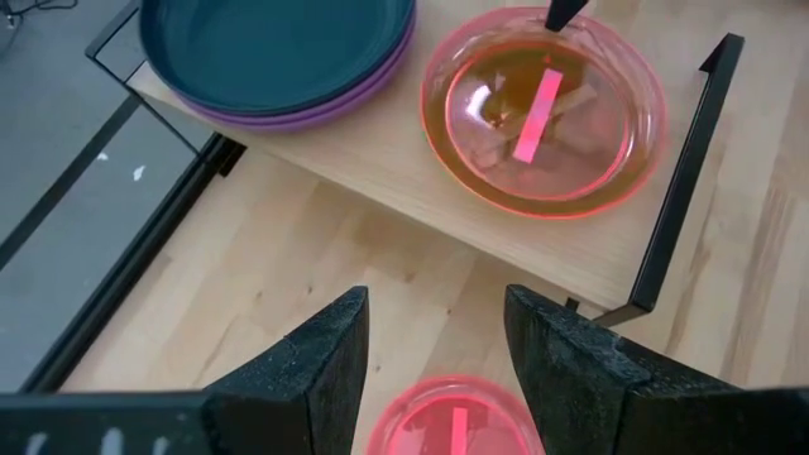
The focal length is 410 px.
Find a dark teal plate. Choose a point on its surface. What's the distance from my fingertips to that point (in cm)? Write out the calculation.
Where the fingertips would meet: pixel (445, 303), depth ≈ 11.0 cm
Dark teal plate: pixel (273, 46), depth ≈ 29.0 cm
Forward = object depth − fingertip depth = 29.0 − 11.0 = 18.0 cm
Right of the fingertips ≈ -10.6 cm
Down from the fingertips ≈ -15.1 cm
Straight-line distance = √(forward² + right² + down²) = √(18.0² + (-10.6)² + (-15.1)²) = 25.8 cm
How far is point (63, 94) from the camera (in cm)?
151.5
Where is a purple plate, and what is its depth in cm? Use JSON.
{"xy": [321, 116], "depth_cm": 27.0}
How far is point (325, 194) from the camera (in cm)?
43.8
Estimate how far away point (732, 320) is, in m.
0.37
